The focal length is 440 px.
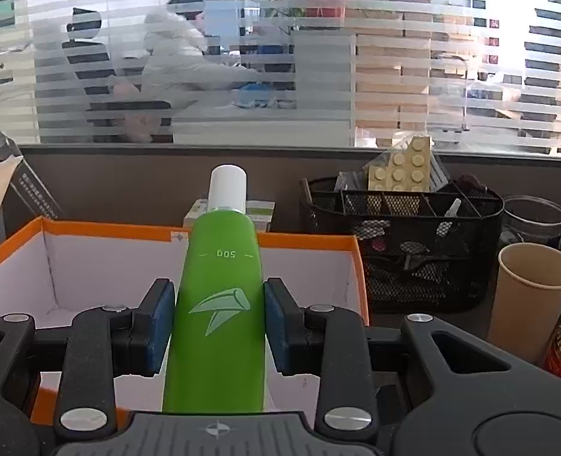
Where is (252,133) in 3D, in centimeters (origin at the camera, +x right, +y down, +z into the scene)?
(-3.1, -10.6, 49.6)

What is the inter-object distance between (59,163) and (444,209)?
0.465 meters

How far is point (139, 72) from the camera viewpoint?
475 mm

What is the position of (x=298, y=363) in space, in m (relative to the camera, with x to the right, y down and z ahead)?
(0.005, 0.030, 0.096)

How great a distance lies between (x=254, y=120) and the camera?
49.0 cm

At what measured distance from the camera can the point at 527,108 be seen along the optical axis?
45.8cm

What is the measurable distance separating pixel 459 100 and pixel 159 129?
1.144 feet

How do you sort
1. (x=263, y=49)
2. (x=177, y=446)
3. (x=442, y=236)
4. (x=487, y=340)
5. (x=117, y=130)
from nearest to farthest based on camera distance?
(x=177, y=446) → (x=487, y=340) → (x=442, y=236) → (x=263, y=49) → (x=117, y=130)

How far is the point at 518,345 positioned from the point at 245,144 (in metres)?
0.354

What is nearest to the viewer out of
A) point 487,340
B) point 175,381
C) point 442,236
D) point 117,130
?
point 175,381

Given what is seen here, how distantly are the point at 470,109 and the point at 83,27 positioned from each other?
46.1 cm

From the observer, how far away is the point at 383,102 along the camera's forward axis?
0.471 metres

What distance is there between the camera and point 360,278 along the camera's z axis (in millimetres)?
307

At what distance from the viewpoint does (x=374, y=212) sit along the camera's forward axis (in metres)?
0.469

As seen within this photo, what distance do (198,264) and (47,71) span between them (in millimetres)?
478

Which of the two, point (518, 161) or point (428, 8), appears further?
point (518, 161)

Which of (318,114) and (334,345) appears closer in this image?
(334,345)

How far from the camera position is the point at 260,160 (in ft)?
1.639

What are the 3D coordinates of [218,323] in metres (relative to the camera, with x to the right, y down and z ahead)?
(-0.016, 0.026, 0.118)

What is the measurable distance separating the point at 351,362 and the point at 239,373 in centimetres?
4.2

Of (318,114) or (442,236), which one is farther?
(318,114)

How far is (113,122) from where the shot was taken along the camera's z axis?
0.502 metres

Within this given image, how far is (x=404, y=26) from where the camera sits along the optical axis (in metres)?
0.435
